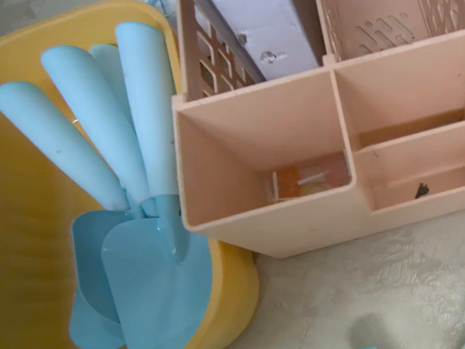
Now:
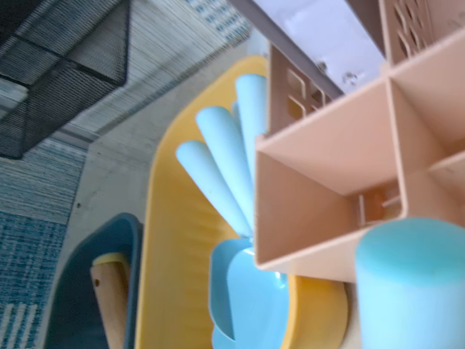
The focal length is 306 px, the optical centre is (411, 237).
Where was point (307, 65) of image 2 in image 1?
[228, 34]
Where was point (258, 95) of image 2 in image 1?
[152, 50]
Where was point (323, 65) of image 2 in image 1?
[243, 38]
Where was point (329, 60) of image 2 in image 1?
[251, 35]
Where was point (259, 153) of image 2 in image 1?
[178, 114]
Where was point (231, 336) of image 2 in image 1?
[114, 318]
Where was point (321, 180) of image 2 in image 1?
[236, 152]
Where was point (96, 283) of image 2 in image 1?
out of view
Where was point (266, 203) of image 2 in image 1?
[189, 167]
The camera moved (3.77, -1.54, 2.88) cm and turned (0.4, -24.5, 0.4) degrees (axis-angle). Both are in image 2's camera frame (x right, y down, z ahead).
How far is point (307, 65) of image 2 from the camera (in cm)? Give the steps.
In image 1: (228, 34)
Lens distortion: small, but non-square pixels can throw off triangulation
Estimated depth ≈ 18.4 cm
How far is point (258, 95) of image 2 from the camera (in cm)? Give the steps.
In image 1: (152, 50)
Lens distortion: small, but non-square pixels can throw off triangulation
Estimated depth ≈ 21.7 cm
